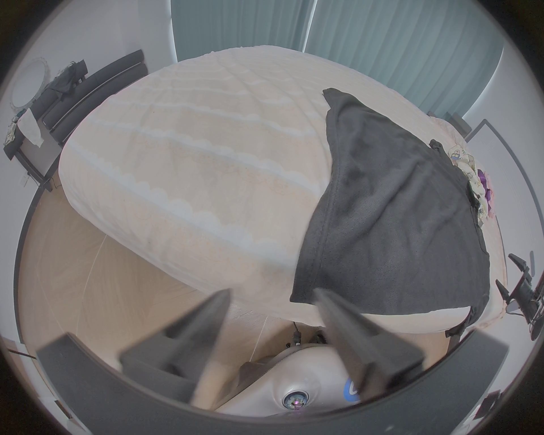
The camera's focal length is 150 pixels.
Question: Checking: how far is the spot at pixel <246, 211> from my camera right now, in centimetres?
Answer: 12.2

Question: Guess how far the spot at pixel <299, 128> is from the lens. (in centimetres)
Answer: 18.0

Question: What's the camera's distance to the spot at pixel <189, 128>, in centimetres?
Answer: 15.9

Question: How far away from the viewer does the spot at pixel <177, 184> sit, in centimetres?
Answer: 12.3

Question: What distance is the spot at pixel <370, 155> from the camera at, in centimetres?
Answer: 17.4

